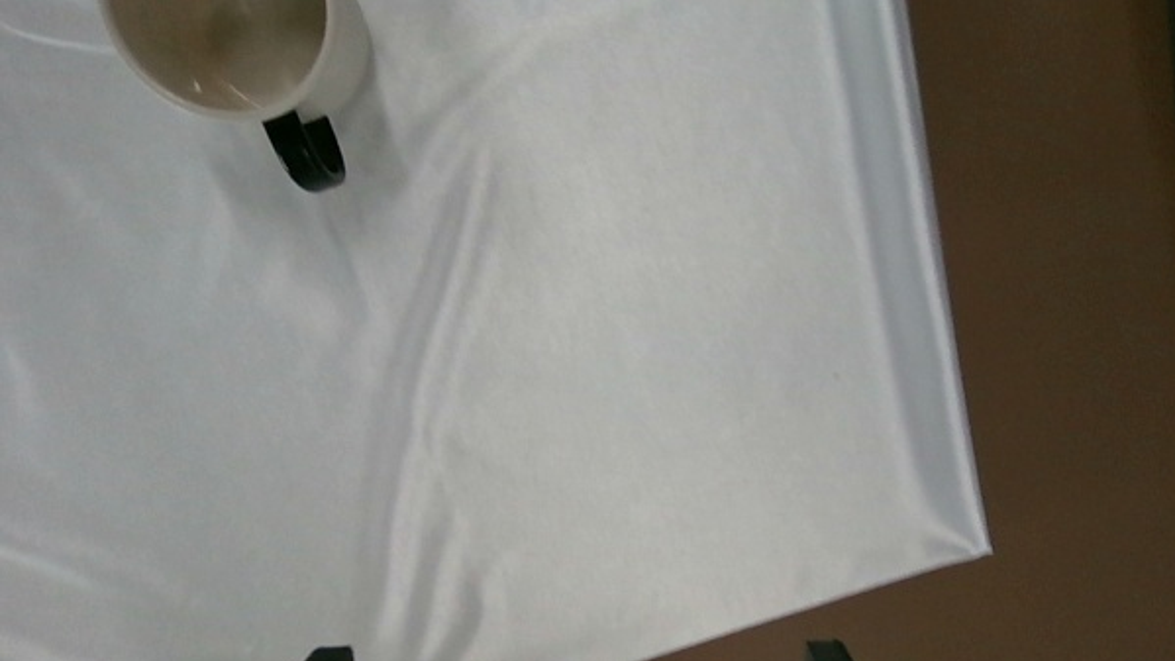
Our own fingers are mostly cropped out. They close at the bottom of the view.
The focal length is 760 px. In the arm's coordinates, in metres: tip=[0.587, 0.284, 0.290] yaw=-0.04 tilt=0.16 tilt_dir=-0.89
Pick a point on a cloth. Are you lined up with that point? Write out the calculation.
Cloth: pixel (591, 355)
Going straight down, the gripper lands at: (556, 362)
Gap right in the picture ≈ 0.021 m
Gap up in the picture ≈ 0.003 m
Picture right, in the arm's axes = (cos(yaw), sin(yaw)) = (cos(-0.04), sin(-0.04)) = (0.999, -0.040)
Picture up, in the arm's axes = (-sin(yaw), cos(yaw)) = (0.040, 0.999)
Move = gap right × picture right + gap up × picture up = 0.021 × (0.999, -0.040) + 0.003 × (0.040, 0.999) = (0.021, 0.002) m
New position = tip + move = (0.587, 0.284) + (0.021, 0.002) = (0.608, 0.286) m
Distance to move = √(0.021² + 0.002²) = 0.021 m
Lined up (within 0.02 m)? 0.021 ≥ 0.02, so no
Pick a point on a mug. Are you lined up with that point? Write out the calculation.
Mug: pixel (226, 12)
Going straight down, the gripper lands at: (556, 362)
Gap right in the picture ≈ -0.162 m
Gap up in the picture ≈ 0.189 m
Picture right, in the arm's axes = (cos(yaw), sin(yaw)) = (cos(-0.04), sin(-0.04)) = (0.999, -0.040)
Picture up, in the arm's axes = (-sin(yaw), cos(yaw)) = (0.040, 0.999)
Move = gap right × picture right + gap up × picture up = -0.162 × (0.999, -0.040) + 0.189 × (0.040, 0.999) = (-0.154, 0.195) m
New position = tip + move = (0.587, 0.284) + (-0.154, 0.195) = (0.433, 0.479) m
Distance to move = √((-0.154)² + 0.195²) = 0.248 m
Lined up (within 0.02 m)? 0.248 ≥ 0.02, so no
